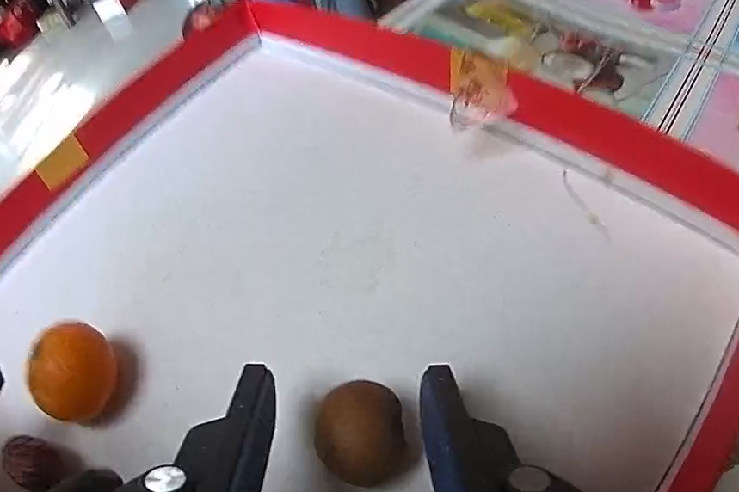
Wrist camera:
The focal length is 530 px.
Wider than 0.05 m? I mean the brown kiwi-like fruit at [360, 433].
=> No
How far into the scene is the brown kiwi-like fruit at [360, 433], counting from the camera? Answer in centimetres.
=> Maybe 11.2 cm.
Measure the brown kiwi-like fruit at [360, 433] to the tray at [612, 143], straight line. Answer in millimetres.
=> Straight line: 120 mm.
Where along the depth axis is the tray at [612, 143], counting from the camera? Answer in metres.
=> 0.155 m.
